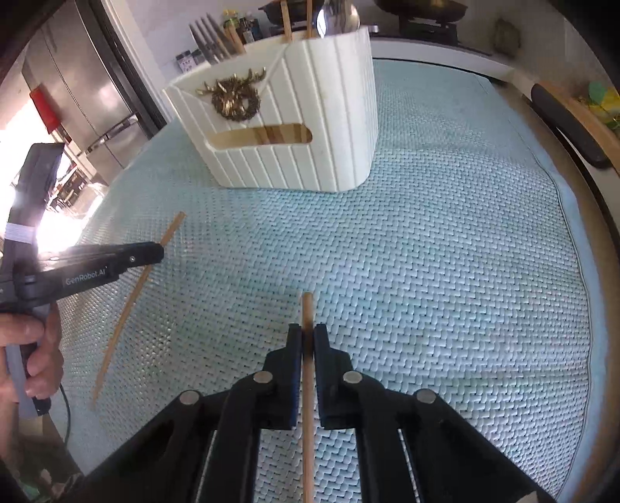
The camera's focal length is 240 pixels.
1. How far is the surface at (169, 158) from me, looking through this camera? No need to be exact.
~32 cm
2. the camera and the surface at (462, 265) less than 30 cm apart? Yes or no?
yes
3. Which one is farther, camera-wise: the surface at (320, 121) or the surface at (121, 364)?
the surface at (121, 364)
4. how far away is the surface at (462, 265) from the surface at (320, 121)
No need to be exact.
~13 cm
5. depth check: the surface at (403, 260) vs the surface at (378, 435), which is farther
the surface at (403, 260)
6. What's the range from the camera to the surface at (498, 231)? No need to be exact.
~14 cm
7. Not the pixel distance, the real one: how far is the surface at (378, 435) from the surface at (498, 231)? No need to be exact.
~17 cm
